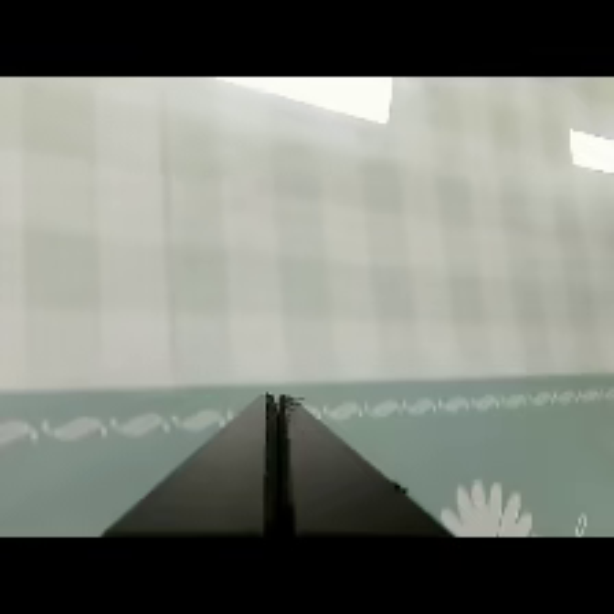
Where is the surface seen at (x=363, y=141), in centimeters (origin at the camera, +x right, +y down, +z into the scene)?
(5.4, -12.5, 46.4)

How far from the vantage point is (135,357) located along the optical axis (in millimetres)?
347

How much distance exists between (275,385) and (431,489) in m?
0.136

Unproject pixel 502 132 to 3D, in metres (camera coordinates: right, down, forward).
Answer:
(0.184, -0.157, 0.558)

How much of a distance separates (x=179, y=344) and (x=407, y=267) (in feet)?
0.602

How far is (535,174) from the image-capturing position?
572mm

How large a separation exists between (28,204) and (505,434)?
14.21 inches

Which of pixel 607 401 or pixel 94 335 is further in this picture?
pixel 607 401

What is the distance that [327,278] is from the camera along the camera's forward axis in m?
0.425

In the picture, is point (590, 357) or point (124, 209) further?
point (590, 357)

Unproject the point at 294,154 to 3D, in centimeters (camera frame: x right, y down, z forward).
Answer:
(0.5, -10.6, 42.9)

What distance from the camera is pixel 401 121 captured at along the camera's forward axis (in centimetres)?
49.0

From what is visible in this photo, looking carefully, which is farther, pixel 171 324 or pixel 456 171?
pixel 456 171

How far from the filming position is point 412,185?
484mm

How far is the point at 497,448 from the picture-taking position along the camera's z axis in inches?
18.89

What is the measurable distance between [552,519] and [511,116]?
1.101 feet

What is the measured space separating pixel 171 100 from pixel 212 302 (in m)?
0.122

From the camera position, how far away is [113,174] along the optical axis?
0.357m

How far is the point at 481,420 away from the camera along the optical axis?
0.476m

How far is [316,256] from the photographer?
423mm

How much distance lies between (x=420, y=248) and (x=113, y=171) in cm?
22.6
